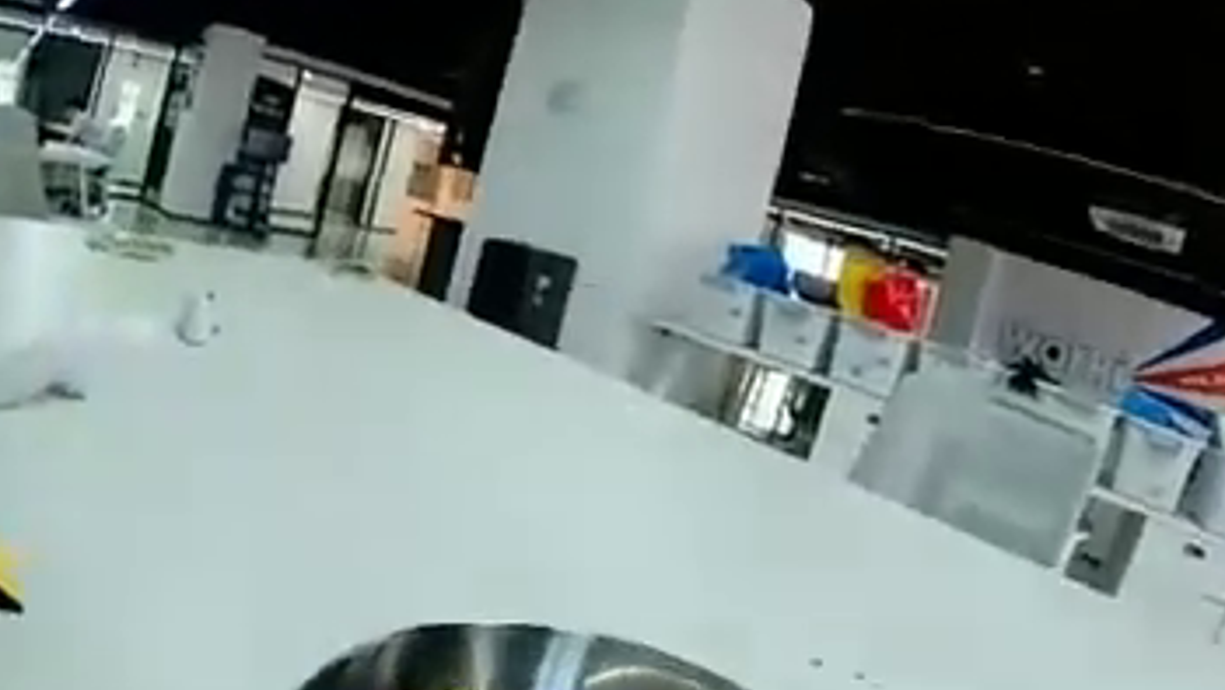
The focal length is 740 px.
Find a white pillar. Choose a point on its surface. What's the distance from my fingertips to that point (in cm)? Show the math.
Where the fingertips would meet: pixel (567, 649), depth ≈ 12.8 cm
White pillar: pixel (631, 159), depth ≈ 293.6 cm
Forward = object depth - fingertip depth = 293.6 - 12.8 = 280.8 cm
Right of the fingertips ≈ 50.4 cm
Down from the fingertips ≈ -82.8 cm
Total distance = √(forward² + right² + down²) = √(280.8² + 50.4² + (-82.8)²) = 297.1 cm
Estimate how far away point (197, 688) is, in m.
0.306
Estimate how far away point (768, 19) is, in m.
3.160
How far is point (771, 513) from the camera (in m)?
0.805
